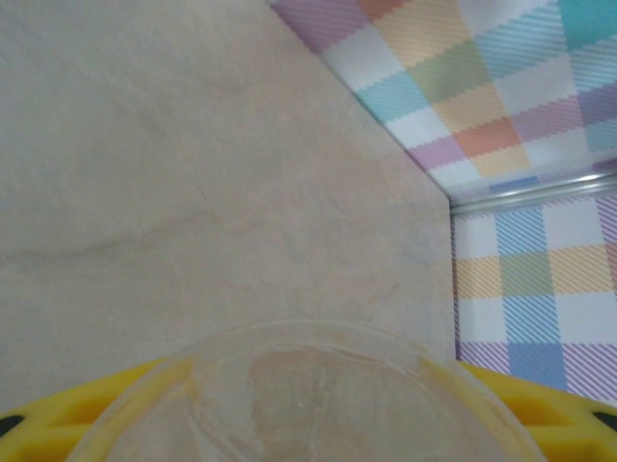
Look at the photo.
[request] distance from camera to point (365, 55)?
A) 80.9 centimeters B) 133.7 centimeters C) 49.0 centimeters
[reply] C)
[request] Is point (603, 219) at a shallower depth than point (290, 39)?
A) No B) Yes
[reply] A)
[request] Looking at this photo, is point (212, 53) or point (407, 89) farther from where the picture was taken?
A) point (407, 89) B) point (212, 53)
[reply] A)
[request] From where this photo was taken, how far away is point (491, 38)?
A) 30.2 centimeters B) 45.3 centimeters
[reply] B)
